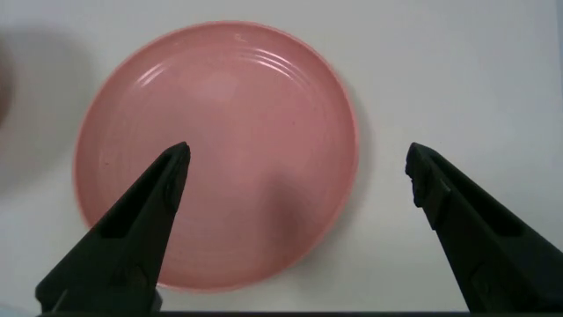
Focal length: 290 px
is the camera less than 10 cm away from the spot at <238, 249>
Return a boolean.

false

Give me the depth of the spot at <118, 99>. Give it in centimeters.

approx. 19.3 cm

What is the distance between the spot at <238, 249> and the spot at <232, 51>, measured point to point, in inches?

approx. 5.3 in

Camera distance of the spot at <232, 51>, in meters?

approx. 0.203 m

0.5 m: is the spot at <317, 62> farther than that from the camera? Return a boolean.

false

